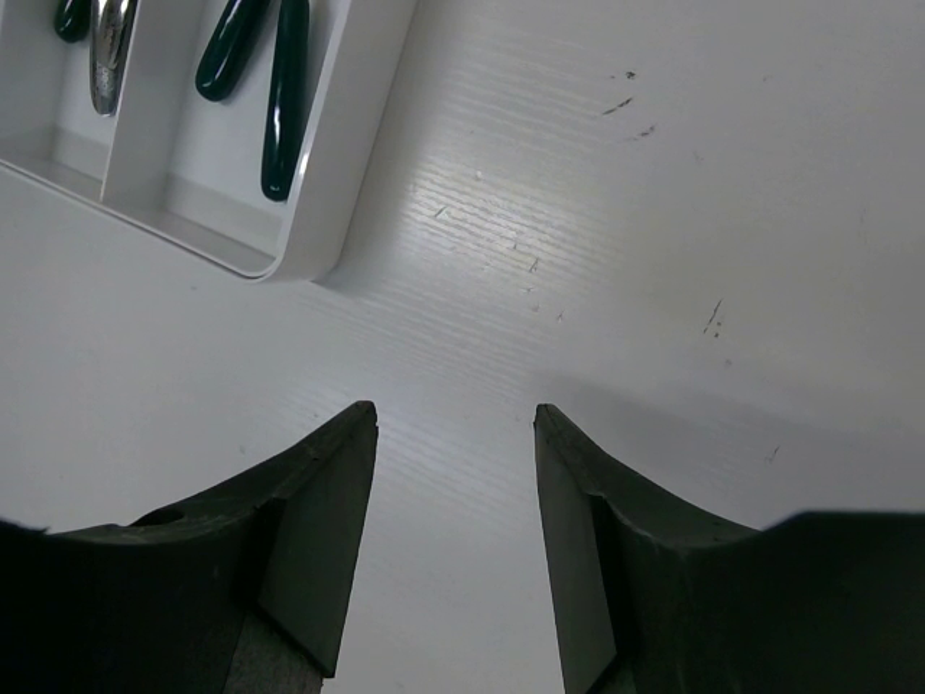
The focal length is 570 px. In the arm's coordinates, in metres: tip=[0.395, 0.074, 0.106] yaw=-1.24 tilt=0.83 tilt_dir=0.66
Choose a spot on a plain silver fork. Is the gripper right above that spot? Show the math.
Plain silver fork: at (104, 65)
Spot straight below the gripper: (535, 369)
Error right in the image ≈ -0.214 m
Error up in the image ≈ 0.141 m
Image right, in the arm's axes = (cos(yaw), sin(yaw)) = (cos(-1.24), sin(-1.24)) = (0.325, -0.946)
Image up, in the arm's axes = (-sin(yaw), cos(yaw)) = (0.946, 0.325)
Move = error right × image right + error up × image up = -0.214 × (0.325, -0.946) + 0.141 × (0.946, 0.325) = (0.064, 0.248) m
Goal = tip + move = (0.395, 0.074) + (0.064, 0.248) = (0.459, 0.322) m
Length of the move = √(0.064² + 0.248²) = 0.256 m
Lined up (within 0.02 m)? 0.256 ≥ 0.02, so no
